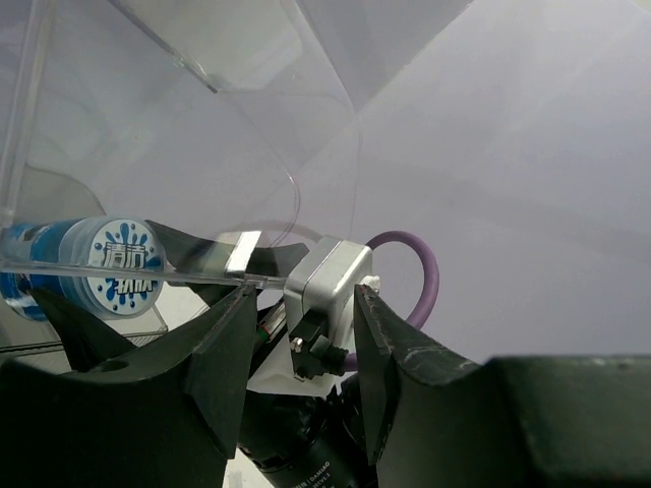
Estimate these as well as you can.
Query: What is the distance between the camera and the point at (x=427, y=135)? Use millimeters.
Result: 777
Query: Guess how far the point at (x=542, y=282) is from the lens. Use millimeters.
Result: 665
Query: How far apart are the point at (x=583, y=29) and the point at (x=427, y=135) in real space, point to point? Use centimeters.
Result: 32.5
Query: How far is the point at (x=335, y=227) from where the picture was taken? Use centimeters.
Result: 80.9
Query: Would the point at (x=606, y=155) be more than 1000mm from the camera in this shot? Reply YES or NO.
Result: NO
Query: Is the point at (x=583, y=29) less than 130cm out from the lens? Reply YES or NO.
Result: YES
